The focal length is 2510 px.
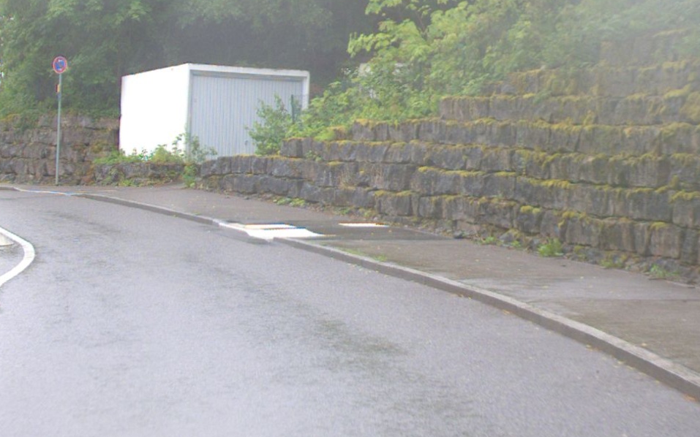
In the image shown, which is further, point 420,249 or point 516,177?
point 516,177

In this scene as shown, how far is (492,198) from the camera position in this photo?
34.7 m

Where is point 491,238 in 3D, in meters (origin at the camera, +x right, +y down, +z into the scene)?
(1.91, 0.27, 33.71)

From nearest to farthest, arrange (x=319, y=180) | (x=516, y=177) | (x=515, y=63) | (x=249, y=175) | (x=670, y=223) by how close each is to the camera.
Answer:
(x=670, y=223) → (x=516, y=177) → (x=515, y=63) → (x=319, y=180) → (x=249, y=175)

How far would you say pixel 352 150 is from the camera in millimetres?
43089

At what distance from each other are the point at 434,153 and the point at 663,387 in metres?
22.4

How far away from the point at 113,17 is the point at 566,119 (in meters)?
31.7

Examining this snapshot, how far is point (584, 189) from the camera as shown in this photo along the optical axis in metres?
30.3

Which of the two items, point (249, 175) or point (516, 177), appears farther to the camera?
point (249, 175)

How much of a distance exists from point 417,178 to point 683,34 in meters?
10.1

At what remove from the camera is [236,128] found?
58.6m

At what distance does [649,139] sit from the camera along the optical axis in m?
28.1

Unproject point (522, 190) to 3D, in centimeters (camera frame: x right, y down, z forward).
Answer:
(230, -38, 3328)

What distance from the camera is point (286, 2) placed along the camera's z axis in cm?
6229

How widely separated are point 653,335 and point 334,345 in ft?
7.75

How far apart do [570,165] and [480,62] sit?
781 cm

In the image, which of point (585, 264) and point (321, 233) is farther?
point (321, 233)

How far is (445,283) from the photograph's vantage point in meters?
25.7

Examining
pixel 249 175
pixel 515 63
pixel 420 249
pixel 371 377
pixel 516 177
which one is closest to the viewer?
pixel 371 377

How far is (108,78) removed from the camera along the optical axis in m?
63.5

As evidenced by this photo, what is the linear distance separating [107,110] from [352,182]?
2295 centimetres

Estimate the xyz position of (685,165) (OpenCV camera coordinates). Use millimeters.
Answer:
(3607, -564, 26875)

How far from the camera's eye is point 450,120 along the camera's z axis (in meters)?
37.8
